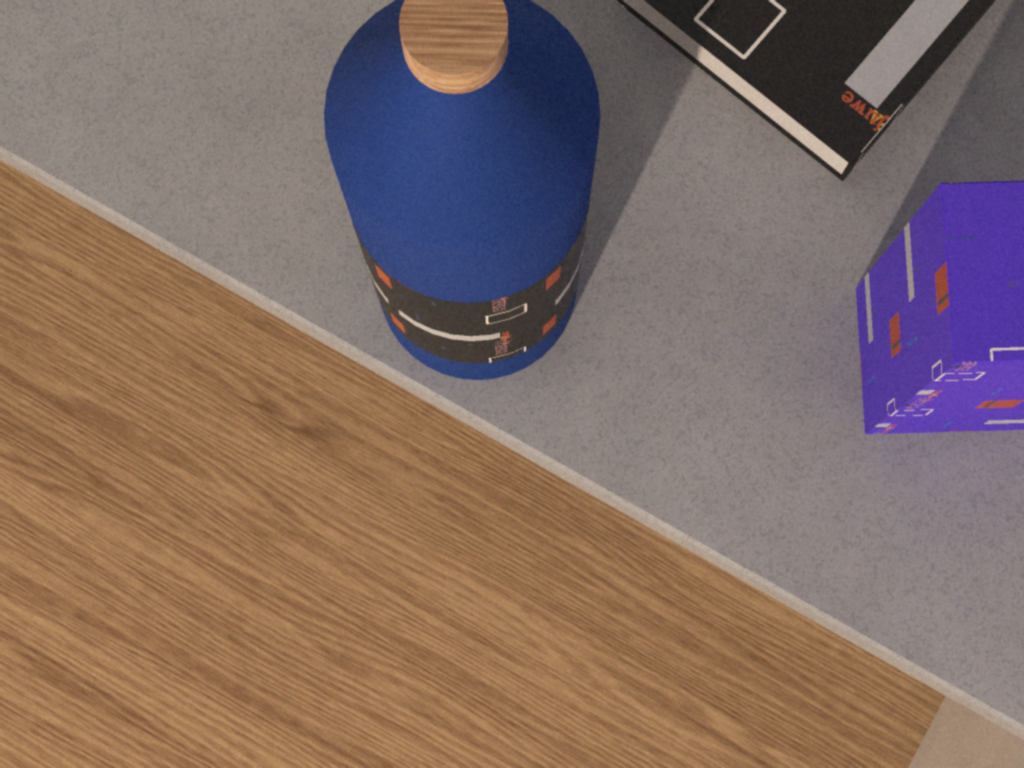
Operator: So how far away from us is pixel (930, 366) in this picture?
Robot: 26.2 in.
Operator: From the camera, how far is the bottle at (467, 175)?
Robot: 21.5 in.
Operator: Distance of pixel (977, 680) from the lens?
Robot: 30.5 in.
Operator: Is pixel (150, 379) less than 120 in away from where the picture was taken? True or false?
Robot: True.
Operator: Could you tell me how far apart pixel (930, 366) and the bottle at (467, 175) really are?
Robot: 8.4 in.
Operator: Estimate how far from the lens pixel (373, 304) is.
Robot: 31.7 in.
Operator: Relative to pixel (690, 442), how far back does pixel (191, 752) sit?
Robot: 23.1 in.
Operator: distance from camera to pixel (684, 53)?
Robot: 32.4 in.
